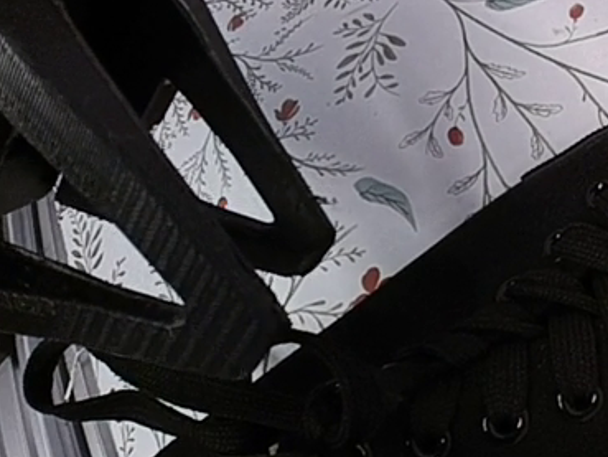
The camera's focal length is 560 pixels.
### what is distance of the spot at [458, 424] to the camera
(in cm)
Depth: 10.7 centimetres.

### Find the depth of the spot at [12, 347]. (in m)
Depth: 0.289 metres.

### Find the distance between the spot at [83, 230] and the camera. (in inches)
I'd estimate 11.4 inches.

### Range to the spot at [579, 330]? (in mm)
Its depth is about 105 millimetres.

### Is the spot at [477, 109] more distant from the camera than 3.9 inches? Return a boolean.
true

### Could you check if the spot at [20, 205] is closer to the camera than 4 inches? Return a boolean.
false

